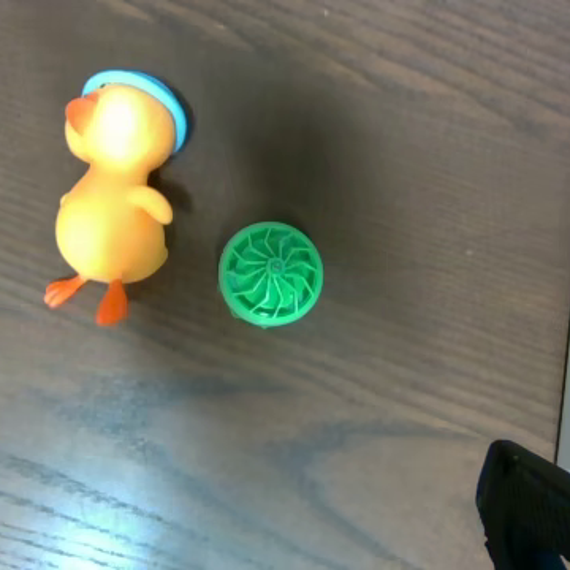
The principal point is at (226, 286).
Suppose the fingertips of the gripper sit at the origin. Along the camera axes, x right, y up, z forward, where is the duck, in cm?
Answer: (-4.6, 10.8, 14.1)
I need the 3D location of the green toy in the camera's coordinate frame (x right, y up, z forward). What is it in cm?
Answer: (2.1, 1.2, 24.9)
